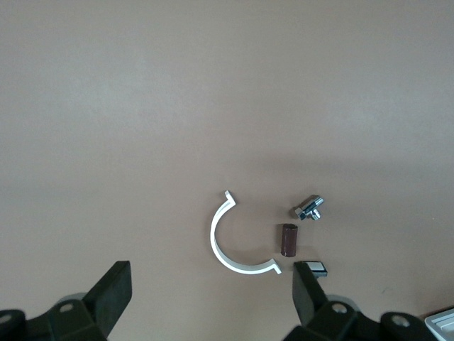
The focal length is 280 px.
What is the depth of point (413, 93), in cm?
52.9
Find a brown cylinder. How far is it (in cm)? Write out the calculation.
Position in the image: (289, 229)
Edges: (288, 256), (290, 224)
Span in the image = sqrt((290 - 288)^2 + (256 - 224)^2) = 32 px
Real span: about 6.5 cm
Distance = focal length * real span / span in the image = 280 * 6.5 / 32 = 56.9 cm
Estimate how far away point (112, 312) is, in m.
0.13
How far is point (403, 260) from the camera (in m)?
0.59
